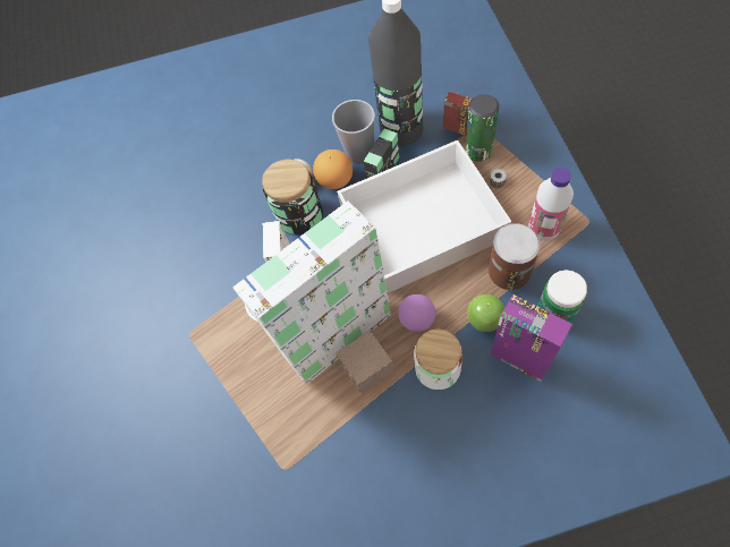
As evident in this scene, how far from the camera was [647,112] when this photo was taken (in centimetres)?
199.4

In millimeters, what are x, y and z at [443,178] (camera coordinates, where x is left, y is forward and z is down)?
(-152, 1140, -183)

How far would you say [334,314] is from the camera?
34.09 inches

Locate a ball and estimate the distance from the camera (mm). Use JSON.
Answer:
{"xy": [416, 313], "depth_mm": 962}

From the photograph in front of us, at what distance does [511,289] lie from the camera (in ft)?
3.34

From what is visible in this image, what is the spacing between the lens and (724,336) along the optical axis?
1.63 meters

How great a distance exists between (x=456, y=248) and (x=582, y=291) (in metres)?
0.22

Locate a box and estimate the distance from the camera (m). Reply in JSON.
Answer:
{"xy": [365, 361], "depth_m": 0.937}

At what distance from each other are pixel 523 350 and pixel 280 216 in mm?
482

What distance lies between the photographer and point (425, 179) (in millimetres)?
1143

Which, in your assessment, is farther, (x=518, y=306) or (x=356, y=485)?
(x=356, y=485)

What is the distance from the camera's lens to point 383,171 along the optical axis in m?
1.09

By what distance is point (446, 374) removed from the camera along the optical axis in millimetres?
894

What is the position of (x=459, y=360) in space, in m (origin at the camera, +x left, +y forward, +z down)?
(-0.145, 0.900, 0.134)

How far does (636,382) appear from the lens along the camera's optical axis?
36.79 inches

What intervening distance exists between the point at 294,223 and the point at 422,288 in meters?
0.26

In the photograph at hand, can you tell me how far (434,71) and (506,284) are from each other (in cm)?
52.8

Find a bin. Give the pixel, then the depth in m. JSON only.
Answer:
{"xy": [427, 213], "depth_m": 1.109}

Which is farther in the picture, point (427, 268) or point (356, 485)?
point (427, 268)

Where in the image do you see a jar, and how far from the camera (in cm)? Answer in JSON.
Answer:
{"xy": [563, 295], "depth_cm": 90.2}
